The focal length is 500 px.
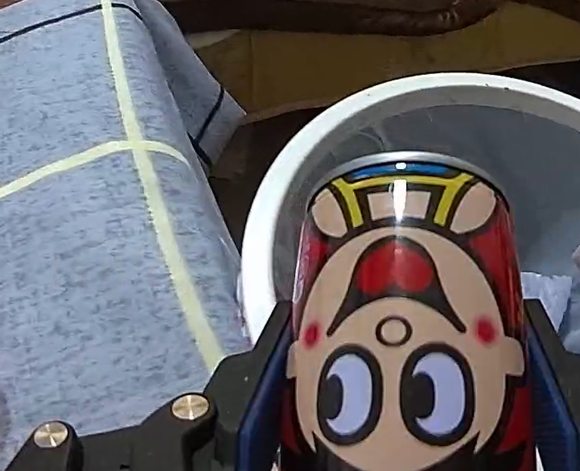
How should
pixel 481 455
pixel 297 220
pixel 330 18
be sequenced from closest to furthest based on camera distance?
pixel 481 455 → pixel 297 220 → pixel 330 18

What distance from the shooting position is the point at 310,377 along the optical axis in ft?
0.29

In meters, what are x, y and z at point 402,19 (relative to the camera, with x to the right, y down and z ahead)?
(0.133, -0.268, 0.563)

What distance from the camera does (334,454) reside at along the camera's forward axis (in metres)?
0.08

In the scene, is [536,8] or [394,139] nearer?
[394,139]

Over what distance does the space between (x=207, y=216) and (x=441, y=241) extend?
5.73 inches

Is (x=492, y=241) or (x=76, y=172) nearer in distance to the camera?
(x=492, y=241)

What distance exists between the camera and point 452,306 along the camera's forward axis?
0.08m

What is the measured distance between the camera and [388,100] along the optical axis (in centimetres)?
24.4

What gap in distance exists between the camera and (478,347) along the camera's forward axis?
81mm

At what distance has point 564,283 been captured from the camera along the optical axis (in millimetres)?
262

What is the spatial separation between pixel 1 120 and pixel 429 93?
24.2 centimetres

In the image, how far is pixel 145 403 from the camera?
0.16 meters

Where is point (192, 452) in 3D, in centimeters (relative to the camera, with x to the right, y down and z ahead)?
(-1.8, 3.6, 7.6)

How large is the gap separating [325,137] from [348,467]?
0.17m

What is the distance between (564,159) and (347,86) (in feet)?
1.31

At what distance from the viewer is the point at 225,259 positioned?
0.21m

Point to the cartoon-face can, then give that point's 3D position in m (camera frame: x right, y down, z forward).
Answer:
(406,386), at (0.018, 0.026, 0.079)
